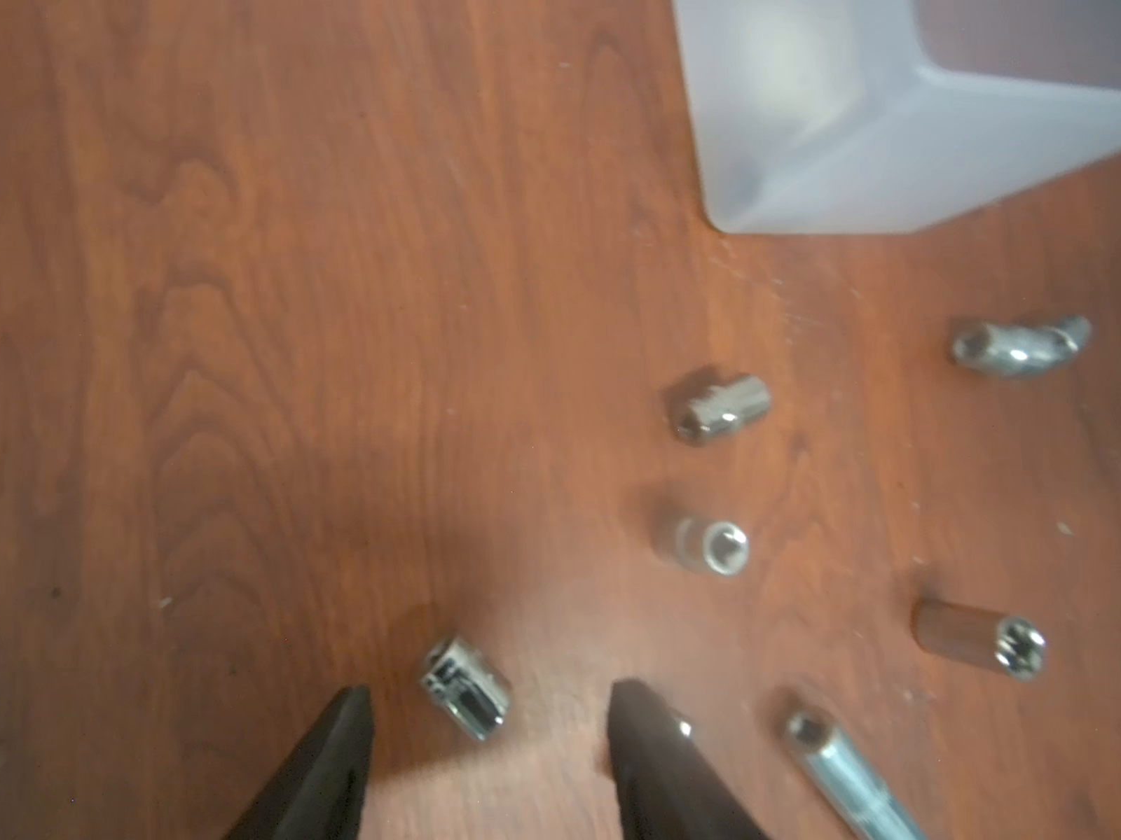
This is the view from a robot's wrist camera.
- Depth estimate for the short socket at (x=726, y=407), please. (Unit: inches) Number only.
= 5.7
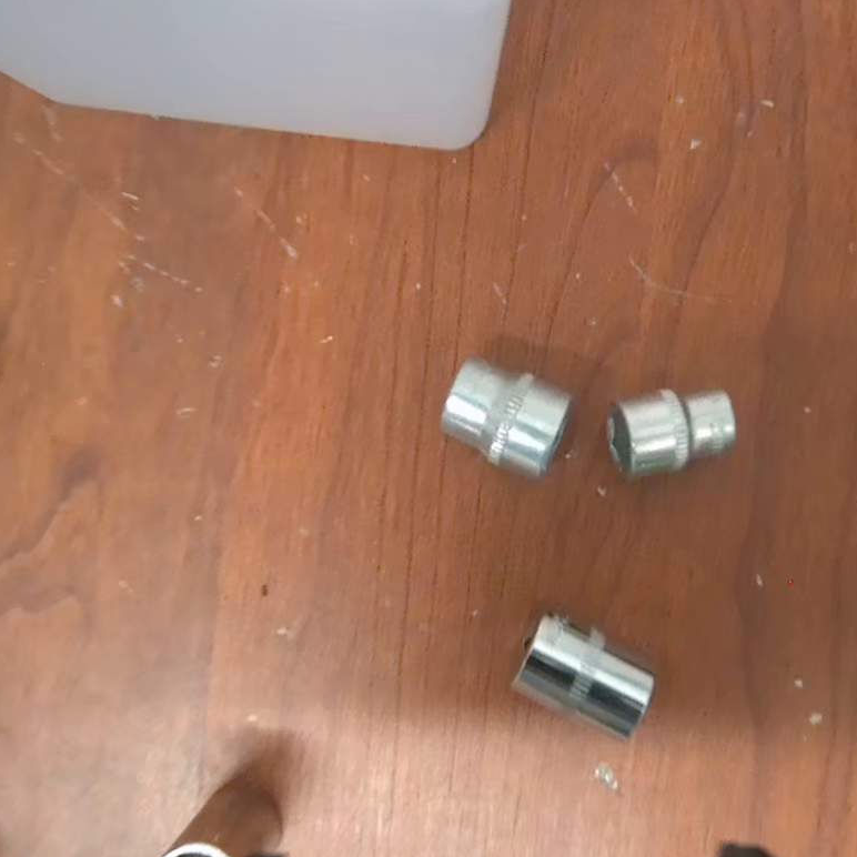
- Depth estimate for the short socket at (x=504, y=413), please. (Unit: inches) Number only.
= 5.7
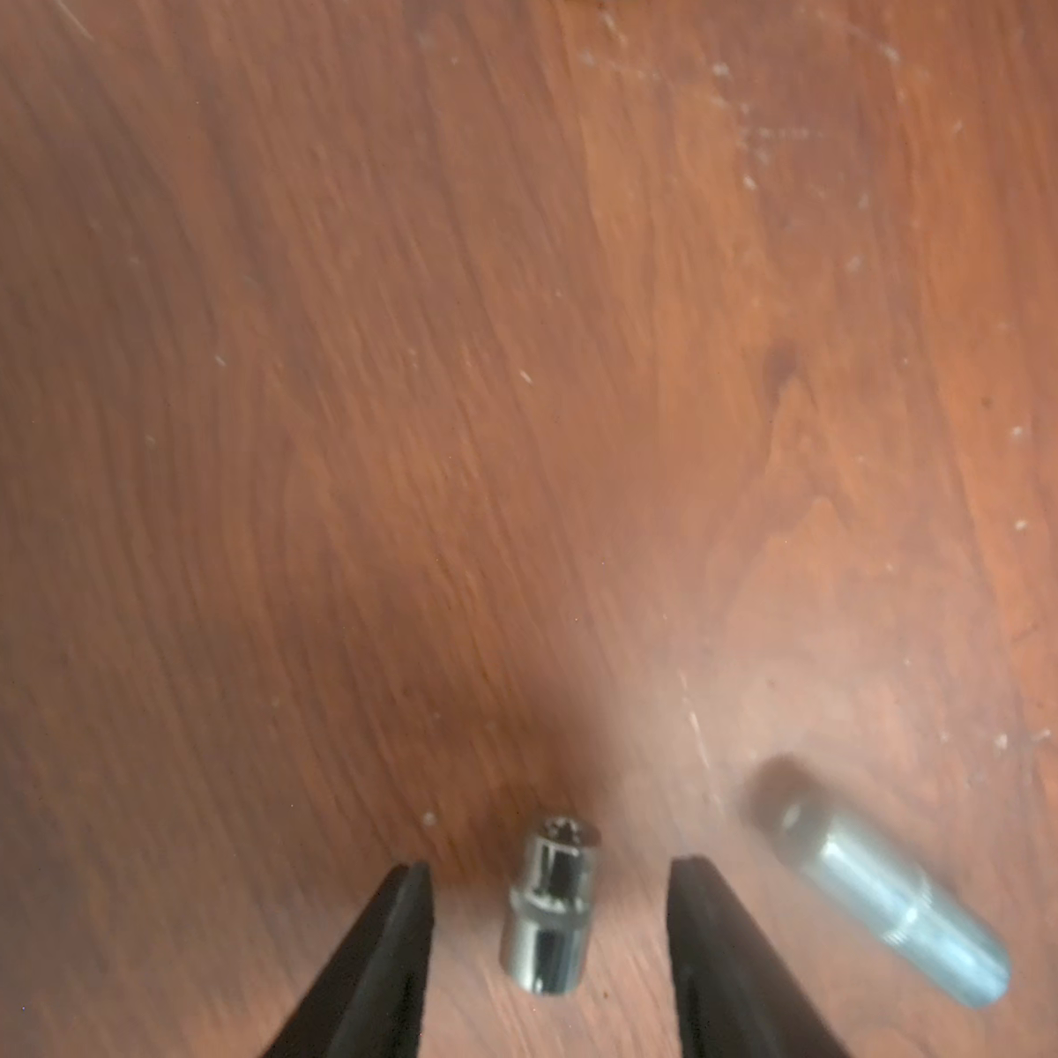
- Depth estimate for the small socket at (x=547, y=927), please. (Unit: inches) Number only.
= 4.4
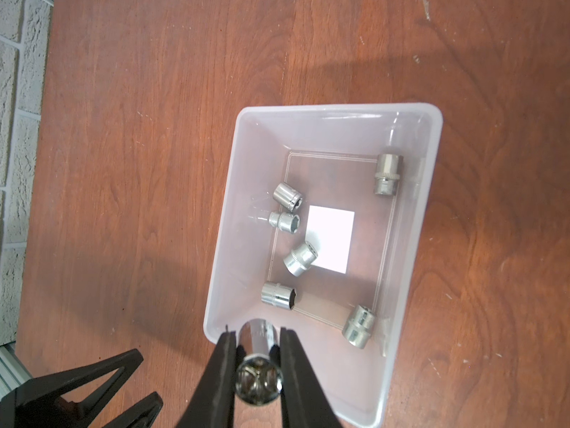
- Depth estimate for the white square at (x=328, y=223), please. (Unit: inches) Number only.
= 7.7
